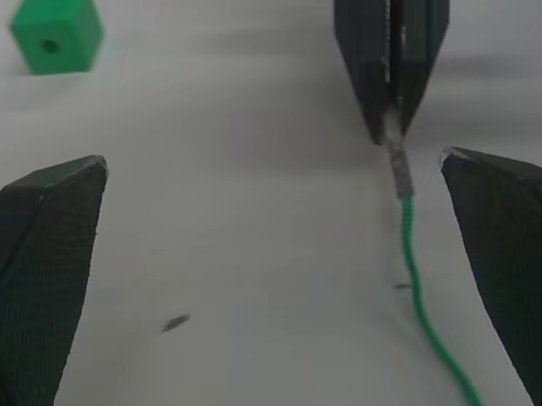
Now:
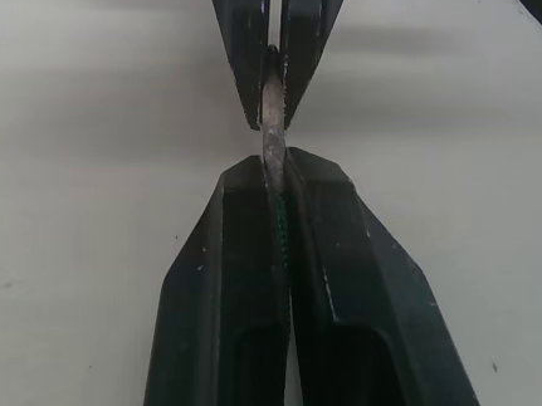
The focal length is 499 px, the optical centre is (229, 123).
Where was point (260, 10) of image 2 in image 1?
[381, 62]
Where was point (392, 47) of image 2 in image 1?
[478, 72]
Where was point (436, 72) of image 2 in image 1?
[517, 90]
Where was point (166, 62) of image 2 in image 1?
[302, 101]
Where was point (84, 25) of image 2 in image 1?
[231, 76]
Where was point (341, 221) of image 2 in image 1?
on the gripper
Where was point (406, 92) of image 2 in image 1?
[494, 110]
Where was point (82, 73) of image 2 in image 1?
[240, 115]
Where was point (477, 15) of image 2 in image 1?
out of view
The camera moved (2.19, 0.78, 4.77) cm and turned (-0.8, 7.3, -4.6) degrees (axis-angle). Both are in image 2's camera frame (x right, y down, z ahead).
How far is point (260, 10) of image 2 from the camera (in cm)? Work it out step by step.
Match in image 1: (381, 62)
Lens distortion: small
With the camera's turn undone = (381, 62) rotated by (0.8, -7.3, 4.6) degrees = (319, 66)
Parallax in x = 319 - 260 = 59 px
Pixels from centre = 319 - 229 = 90 px
Depth = (focal length * move right - pixels from centre * move ahead) / parallax = (499 * 2.19 - 90 * 4.77) / 59 = (1092.81 - 429.3) / 59 = 663.51 / 59 = 11.2 cm
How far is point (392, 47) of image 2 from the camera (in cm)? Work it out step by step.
Match in image 1: (478, 72)
Lens distortion: small
With the camera's turn undone = (478, 72) rotated by (0.8, -7.3, 4.6) degrees = (407, 84)
Parallax in y = 84 - 47 = 37 px
Pixels from centre = 84 - 123 = -39 px
Depth = (focal length * move down - pixels from centre * move ahead) / parallax = (499 * 0.78 - (-39) * 4.77) / 37 = (389.22 - (-186.03)) / 37 = 575.25 / 37 = 15.5 cm
